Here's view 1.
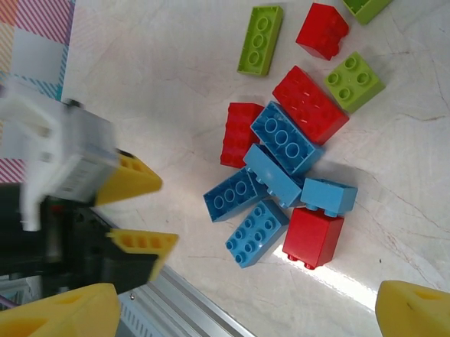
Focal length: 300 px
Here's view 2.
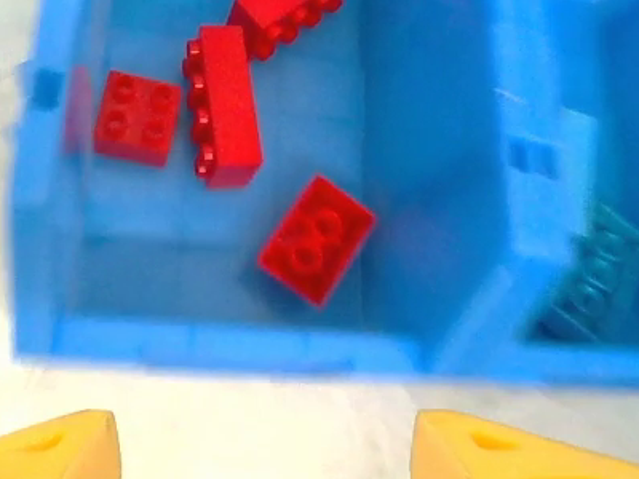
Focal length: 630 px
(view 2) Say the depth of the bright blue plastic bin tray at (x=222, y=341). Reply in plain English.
Estimated at 21.1cm.

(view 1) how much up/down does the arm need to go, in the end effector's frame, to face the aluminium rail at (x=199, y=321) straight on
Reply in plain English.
Just 22.7cm down.

